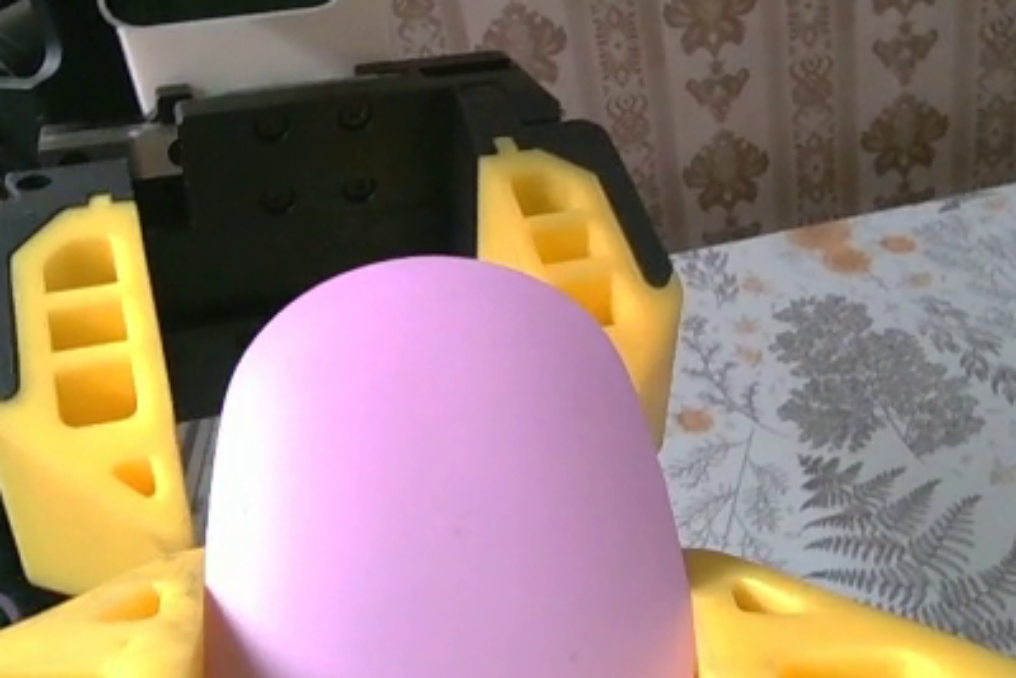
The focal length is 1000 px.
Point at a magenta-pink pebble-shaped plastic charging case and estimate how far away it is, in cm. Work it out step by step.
Location: (453, 605)
Edges: (207, 548), (679, 548)
Apparent size = 679 - 207 = 472 px
Real size: about 4.0 cm
Depth = focal length * real size / apparent size = 1000 * 4.0 / 472 = 8.5 cm
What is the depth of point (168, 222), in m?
0.189
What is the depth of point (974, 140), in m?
0.787
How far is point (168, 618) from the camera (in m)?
0.079
